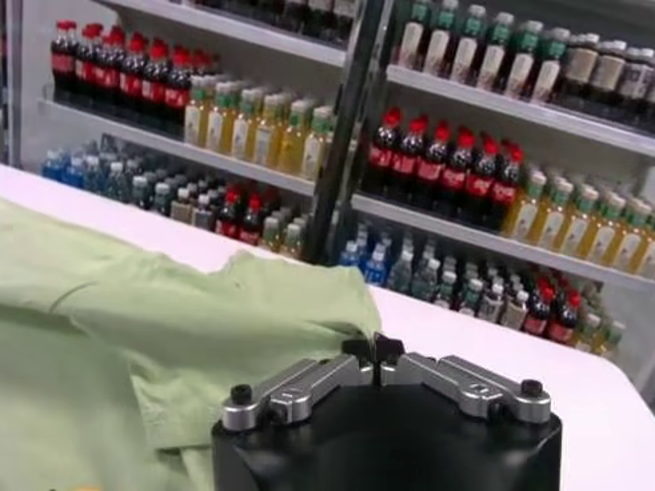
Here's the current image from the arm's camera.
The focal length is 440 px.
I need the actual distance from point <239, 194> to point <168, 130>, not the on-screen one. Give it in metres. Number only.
0.27
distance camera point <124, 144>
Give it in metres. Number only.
1.60
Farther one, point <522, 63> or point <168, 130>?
point <168, 130>
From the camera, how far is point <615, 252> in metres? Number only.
1.13
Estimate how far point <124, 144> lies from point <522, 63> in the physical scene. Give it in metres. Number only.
1.32
